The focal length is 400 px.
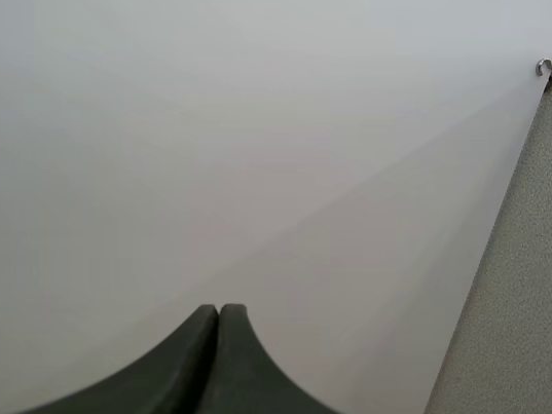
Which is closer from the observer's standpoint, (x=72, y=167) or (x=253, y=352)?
(x=253, y=352)

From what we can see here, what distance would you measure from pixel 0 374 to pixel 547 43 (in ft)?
1.92

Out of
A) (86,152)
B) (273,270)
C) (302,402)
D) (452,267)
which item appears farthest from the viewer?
(452,267)

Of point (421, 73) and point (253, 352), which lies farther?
point (421, 73)

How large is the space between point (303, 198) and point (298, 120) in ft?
0.24

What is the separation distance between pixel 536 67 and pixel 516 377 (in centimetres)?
30.0

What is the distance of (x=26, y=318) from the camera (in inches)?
14.10

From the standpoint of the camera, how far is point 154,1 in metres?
0.29

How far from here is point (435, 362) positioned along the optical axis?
488 mm

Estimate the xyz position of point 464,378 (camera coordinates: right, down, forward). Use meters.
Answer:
(0.218, 0.199, 0.461)

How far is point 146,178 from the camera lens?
330mm

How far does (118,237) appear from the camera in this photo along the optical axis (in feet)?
1.13

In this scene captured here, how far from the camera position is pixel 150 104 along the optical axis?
1.015 ft

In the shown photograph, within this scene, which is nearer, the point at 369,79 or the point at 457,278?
the point at 369,79

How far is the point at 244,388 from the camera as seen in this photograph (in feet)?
0.21

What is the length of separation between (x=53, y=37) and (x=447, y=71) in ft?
1.01

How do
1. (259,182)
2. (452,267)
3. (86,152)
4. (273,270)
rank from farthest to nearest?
(452,267)
(273,270)
(259,182)
(86,152)

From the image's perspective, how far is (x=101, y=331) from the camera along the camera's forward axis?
38.3 cm

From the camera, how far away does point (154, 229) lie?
13.78 inches

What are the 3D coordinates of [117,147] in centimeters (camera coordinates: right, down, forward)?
(-12.7, -4.8, 31.6)

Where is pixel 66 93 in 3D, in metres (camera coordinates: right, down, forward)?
(-0.157, -0.085, 0.293)

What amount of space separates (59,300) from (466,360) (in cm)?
43.8

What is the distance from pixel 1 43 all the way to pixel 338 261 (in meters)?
0.33
